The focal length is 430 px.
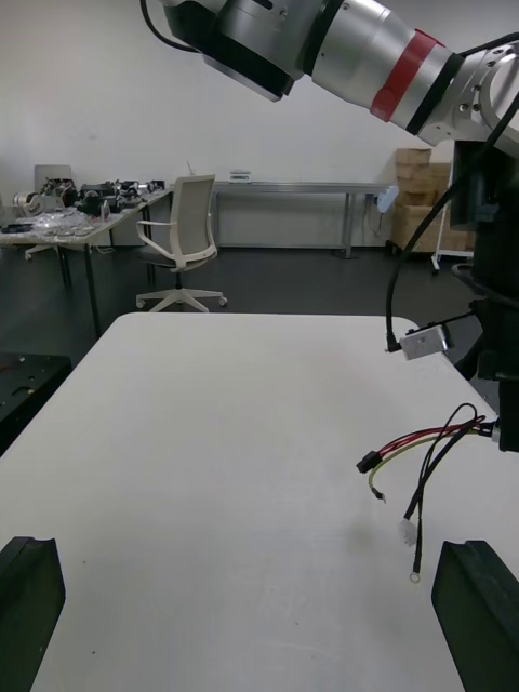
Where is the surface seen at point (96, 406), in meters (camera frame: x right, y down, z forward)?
(-0.253, 0.095, 0.685)

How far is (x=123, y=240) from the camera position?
15.215ft

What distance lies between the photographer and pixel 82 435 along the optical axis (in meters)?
0.61

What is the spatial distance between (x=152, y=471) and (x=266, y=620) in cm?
23.7

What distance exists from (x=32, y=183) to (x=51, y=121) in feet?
2.26

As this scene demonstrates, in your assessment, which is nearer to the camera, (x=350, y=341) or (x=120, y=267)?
(x=350, y=341)

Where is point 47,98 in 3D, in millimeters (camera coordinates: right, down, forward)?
(-2163, -2605, 4405)

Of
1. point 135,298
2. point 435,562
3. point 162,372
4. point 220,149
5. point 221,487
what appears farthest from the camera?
point 220,149

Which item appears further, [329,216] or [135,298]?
[329,216]

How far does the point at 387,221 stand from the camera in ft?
16.62

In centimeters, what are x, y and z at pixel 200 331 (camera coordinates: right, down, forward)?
(-12.1, -3.6, 97.6)

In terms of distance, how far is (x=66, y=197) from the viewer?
2918mm

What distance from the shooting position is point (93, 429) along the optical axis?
24.52 inches

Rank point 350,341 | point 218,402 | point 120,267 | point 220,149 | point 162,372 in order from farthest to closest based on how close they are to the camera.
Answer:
point 220,149 > point 120,267 > point 350,341 > point 162,372 > point 218,402

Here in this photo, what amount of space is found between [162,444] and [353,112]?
4.91m

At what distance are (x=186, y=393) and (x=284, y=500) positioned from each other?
0.29 m

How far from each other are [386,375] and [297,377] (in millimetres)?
165

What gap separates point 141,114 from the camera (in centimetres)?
450.6

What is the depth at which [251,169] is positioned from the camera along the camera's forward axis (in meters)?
4.75

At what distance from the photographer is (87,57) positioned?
4276 mm

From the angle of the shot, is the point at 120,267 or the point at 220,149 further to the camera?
the point at 220,149

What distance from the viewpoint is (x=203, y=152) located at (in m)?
4.68

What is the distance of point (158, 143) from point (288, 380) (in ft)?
15.18
